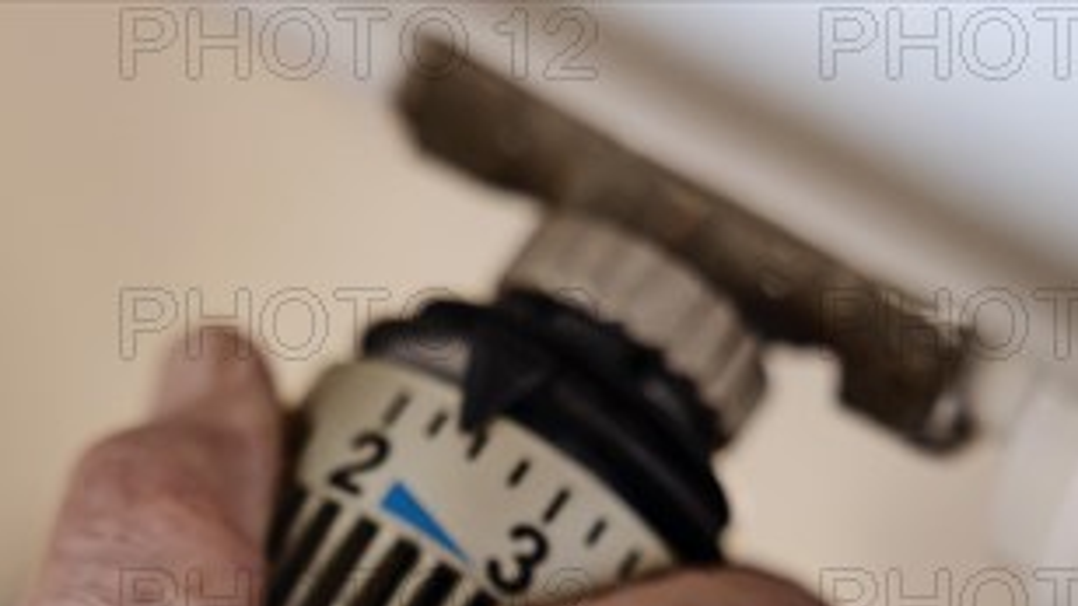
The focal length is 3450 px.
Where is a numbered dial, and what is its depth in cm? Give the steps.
Pixel: (432, 523)
Edges: (274, 523), (656, 534)
Span in pixels = √((656 - 274)² + (534 - 523)²) = 382 px
Physical span ≈ 4.6 cm
Depth = focal length × physical span / span in pixels = 3450 × 4.6 / 382 = 41.5 cm
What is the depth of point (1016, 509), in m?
0.421
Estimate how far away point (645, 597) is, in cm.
41.5
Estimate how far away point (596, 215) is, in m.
0.447
